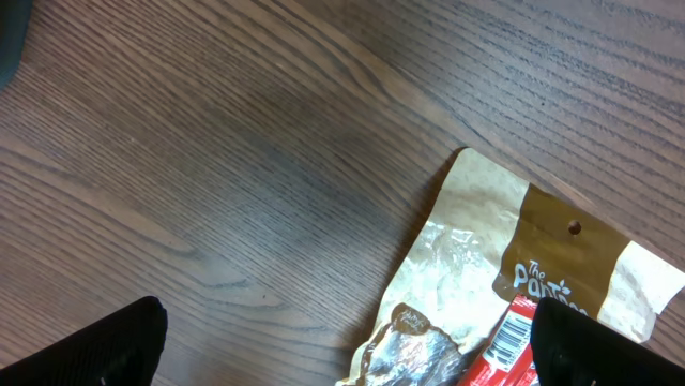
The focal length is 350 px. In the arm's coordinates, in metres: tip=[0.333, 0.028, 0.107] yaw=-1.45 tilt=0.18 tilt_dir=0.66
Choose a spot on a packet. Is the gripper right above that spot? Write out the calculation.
Packet: at (507, 242)
Spot straight below the gripper: (361, 194)
Error right in the image ≈ 0.080 m
Error up in the image ≈ -0.019 m
Image right, in the arm's axes = (cos(yaw), sin(yaw)) = (cos(-1.45), sin(-1.45)) = (0.121, -0.993)
Image up, in the arm's axes = (-sin(yaw), cos(yaw)) = (0.993, 0.121)
Move = error right × image right + error up × image up = 0.080 × (0.121, -0.993) + (-0.019) × (0.993, 0.121) = (-0.009, -0.082) m
Target = tip + move = (0.333, 0.028) + (-0.009, -0.082) = (0.324, -0.054) m
Distance to move = √((-0.009)² + (-0.082)²) = 0.082 m
Lined up (within 0.02 m)? 0.082 ≥ 0.02, so no
